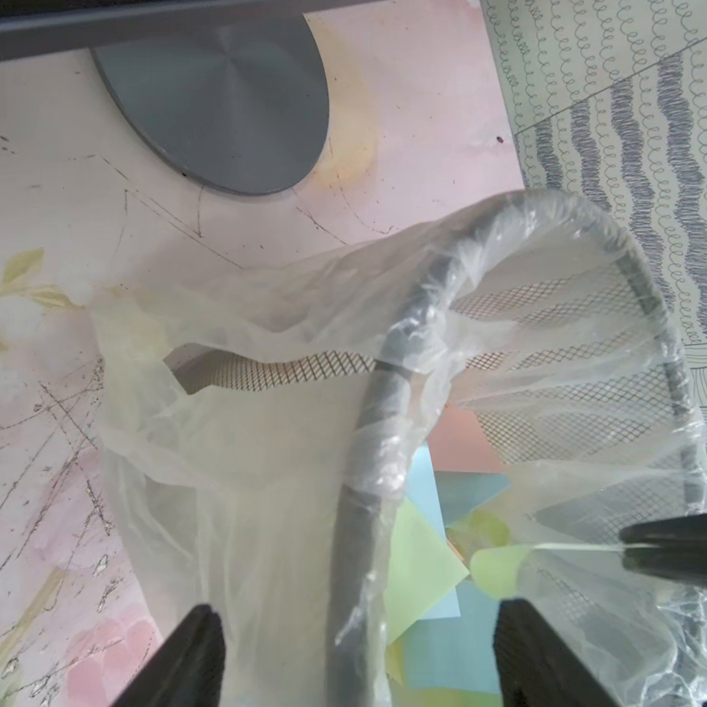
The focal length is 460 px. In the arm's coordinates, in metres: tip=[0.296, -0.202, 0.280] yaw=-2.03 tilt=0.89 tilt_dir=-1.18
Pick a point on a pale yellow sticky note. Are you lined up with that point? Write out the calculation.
Pale yellow sticky note: pixel (426, 570)
Spot straight below the gripper: (361, 628)
Offset right in the picture ≈ 0.101 m
Offset up in the picture ≈ -0.020 m (measured in the arm's xy plane; from this camera angle, the point appears above the landing spot)
Picture right, in the arm's axes = (cos(yaw), sin(yaw)) = (cos(-2.03), sin(-2.03)) = (-0.443, -0.896)
Picture up, in the arm's axes = (-sin(yaw), cos(yaw)) = (0.896, -0.443)
Move = offset right × picture right + offset up × picture up = 0.101 × (-0.443, -0.896) + (-0.020) × (0.896, -0.443) = (-0.063, -0.082) m
Goal = tip + move = (0.296, -0.202) + (-0.063, -0.082) = (0.233, -0.284) m
Distance to move = √((-0.063)² + (-0.082)²) = 0.103 m
Lined up (within 0.02 m)? 0.103 ≥ 0.02, so no
